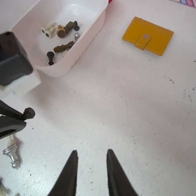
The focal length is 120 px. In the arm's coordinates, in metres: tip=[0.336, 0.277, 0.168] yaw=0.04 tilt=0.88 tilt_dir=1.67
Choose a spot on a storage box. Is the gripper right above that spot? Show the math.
Storage box: at (102, 15)
Where the gripper would land: (99, 148)
Offset right in the image: about 0.011 m
Offset up in the image: about 0.275 m
Image right, in the arm's axes = (cos(yaw), sin(yaw)) = (cos(0.04), sin(0.04)) = (0.999, 0.040)
Image up, in the arm's axes = (-sin(yaw), cos(yaw)) = (-0.040, 0.999)
Move = offset right * image right + offset up * image up = 0.011 * (0.999, 0.040) + 0.275 * (-0.040, 0.999) = (0.000, 0.275) m
Goal = tip + move = (0.336, 0.277) + (0.000, 0.275) = (0.336, 0.552) m
Distance to move = sqrt(0.000^2 + 0.275^2) = 0.275 m
Lined up (within 0.02 m)? 0.275 >= 0.02, so no
